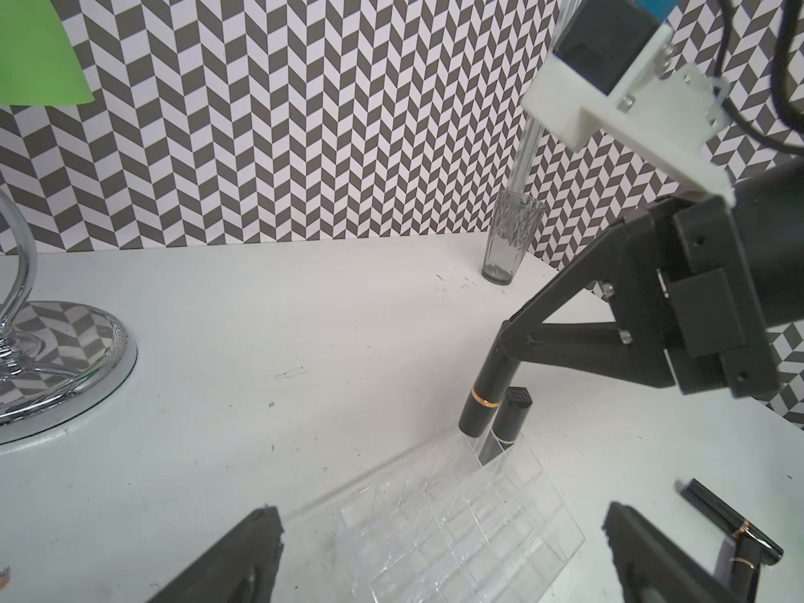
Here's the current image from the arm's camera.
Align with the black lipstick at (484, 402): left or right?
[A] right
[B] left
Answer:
A
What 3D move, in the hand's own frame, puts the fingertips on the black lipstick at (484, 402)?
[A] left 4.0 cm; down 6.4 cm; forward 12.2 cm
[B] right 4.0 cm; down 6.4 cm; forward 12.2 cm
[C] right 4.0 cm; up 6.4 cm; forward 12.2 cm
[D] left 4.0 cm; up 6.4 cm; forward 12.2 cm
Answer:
B
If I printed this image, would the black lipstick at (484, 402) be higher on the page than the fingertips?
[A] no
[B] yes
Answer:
B
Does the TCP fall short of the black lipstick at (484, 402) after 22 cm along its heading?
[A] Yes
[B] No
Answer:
B
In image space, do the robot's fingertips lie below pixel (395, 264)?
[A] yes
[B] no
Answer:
A
